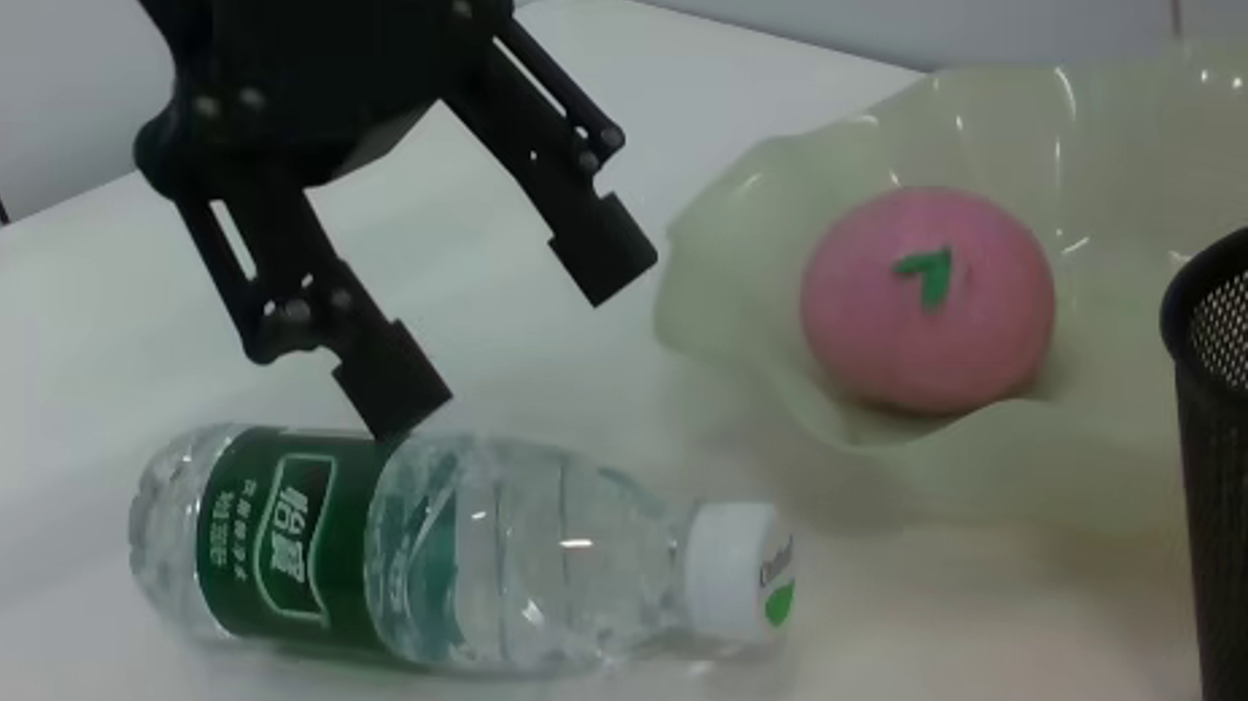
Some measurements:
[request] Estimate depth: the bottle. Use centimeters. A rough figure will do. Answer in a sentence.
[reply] That's 40 centimetres.
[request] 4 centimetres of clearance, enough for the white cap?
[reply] yes
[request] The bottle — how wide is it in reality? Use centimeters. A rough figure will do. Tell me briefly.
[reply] The bottle: about 6 centimetres.
